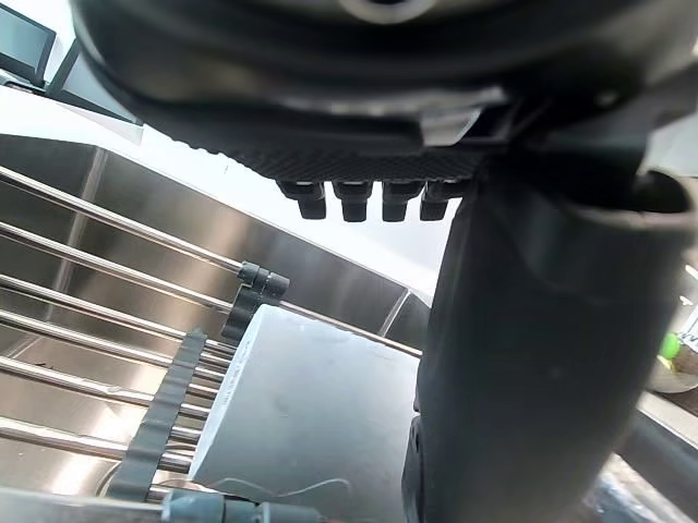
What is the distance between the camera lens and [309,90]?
44mm

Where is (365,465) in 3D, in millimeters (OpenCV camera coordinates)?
(0, 56, 97)

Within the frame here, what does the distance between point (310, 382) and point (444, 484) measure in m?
0.050

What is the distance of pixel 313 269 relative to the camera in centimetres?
38.6

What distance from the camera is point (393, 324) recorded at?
42.6cm

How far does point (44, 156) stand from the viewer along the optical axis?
0.250 meters

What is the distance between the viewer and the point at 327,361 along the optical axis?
109 mm

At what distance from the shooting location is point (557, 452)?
2.25 inches

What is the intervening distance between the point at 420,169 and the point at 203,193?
0.334 metres

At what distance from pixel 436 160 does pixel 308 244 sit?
329 mm

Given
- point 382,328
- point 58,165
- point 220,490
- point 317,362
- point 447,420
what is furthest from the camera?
point 382,328

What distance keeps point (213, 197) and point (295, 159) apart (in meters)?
0.322

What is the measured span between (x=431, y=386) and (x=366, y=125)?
51 millimetres

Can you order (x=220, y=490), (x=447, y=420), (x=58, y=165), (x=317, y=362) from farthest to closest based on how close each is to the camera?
(x=58, y=165), (x=317, y=362), (x=220, y=490), (x=447, y=420)

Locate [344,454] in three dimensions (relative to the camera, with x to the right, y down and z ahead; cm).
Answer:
(-0.6, 5.2, 9.6)

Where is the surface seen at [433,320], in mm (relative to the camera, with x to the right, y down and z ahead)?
(15, 9, 69)

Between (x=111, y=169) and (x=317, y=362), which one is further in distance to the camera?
(x=111, y=169)

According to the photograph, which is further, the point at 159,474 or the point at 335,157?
the point at 159,474

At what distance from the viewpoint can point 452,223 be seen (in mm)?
63

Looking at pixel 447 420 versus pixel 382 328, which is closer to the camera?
pixel 447 420

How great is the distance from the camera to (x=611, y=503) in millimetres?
127

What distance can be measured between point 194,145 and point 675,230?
0.073 m

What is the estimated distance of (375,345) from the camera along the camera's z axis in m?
0.114
